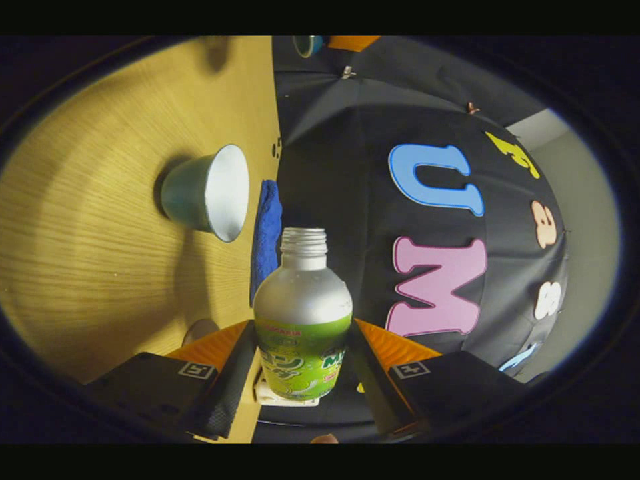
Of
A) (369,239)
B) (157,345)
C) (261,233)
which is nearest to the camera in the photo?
(157,345)

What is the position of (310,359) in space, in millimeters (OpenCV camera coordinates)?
(-4, 82, 103)

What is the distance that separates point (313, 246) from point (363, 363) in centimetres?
8.3

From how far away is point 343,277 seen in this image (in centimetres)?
47.5

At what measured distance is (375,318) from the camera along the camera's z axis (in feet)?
1.488

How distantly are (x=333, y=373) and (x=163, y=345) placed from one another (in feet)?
0.414

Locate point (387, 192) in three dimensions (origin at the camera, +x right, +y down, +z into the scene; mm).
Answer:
(173, -139, 478)

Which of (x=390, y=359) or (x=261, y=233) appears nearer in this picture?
(x=390, y=359)

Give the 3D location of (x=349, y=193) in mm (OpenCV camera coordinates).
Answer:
(74, -133, 495)

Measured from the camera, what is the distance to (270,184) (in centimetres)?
38.0

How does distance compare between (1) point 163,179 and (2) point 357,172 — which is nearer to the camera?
(1) point 163,179

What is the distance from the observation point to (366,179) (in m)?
0.491

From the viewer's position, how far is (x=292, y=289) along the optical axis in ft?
0.352

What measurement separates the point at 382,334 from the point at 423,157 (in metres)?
0.548

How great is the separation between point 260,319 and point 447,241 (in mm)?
510

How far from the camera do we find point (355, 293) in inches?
18.35

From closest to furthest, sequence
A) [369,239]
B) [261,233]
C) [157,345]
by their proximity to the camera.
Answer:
[157,345] < [261,233] < [369,239]

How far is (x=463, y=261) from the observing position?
439 mm

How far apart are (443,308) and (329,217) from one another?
1.368 feet

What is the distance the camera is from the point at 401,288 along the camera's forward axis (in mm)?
454

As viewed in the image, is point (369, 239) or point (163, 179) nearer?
point (163, 179)

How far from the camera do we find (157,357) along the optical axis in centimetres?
5.3

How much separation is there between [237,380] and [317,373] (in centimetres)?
5.9
